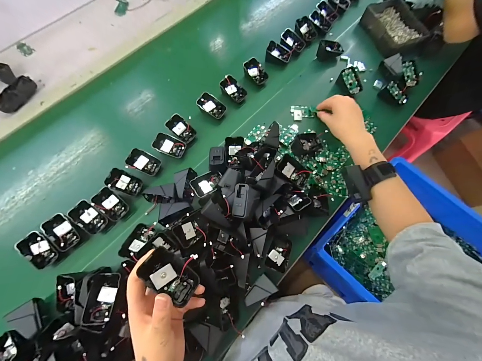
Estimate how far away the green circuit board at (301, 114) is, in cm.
53.0
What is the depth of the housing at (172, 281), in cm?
26.1
